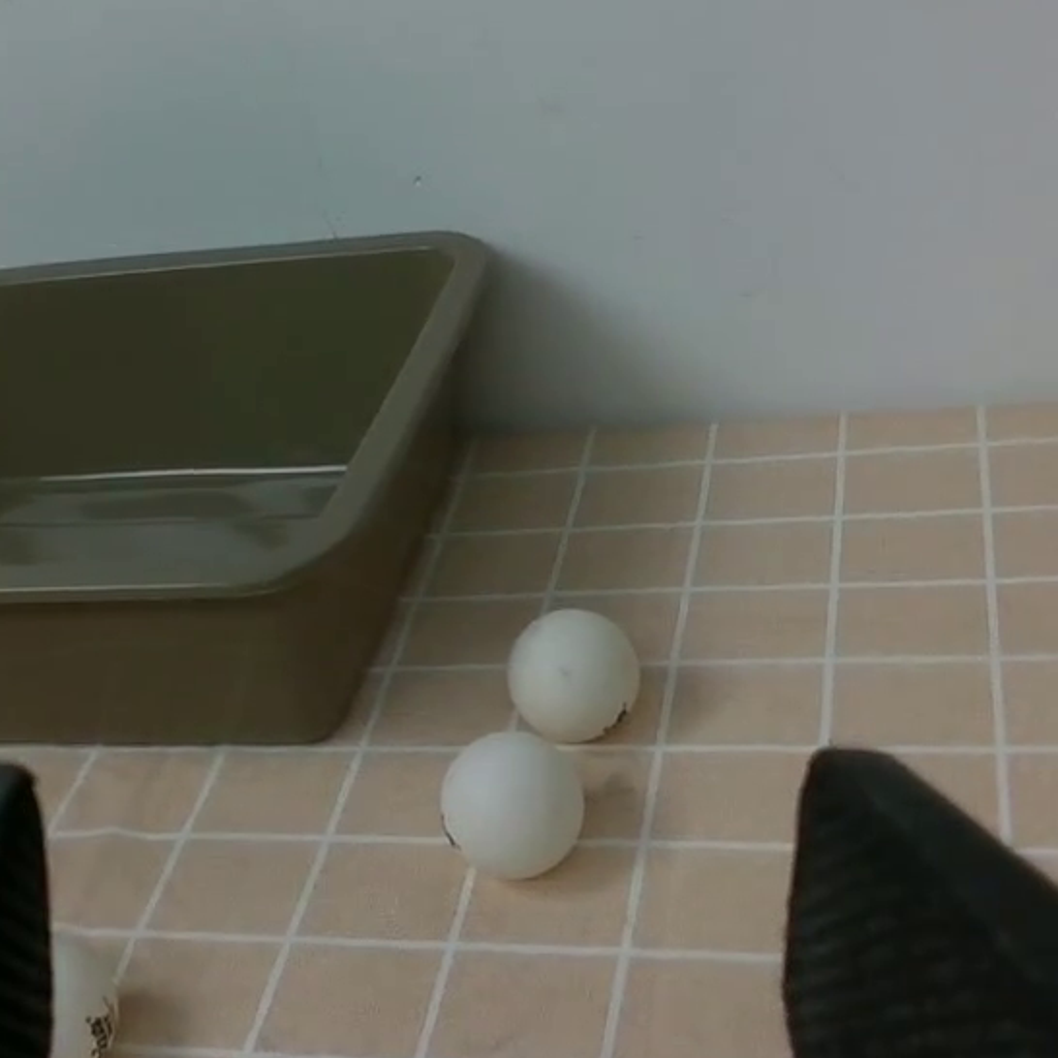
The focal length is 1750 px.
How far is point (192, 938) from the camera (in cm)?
50.3
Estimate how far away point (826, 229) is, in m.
0.63
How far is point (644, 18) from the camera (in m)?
0.60
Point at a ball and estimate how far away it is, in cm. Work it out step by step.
Pixel: (512, 791)
Edges: (512, 731), (512, 878)
Size in pixels = 878 − 731 = 147 px
True size ≈ 3.9 cm
Depth = focal length × true size / size in pixels = 1750 × 3.9 / 147 = 46.4 cm
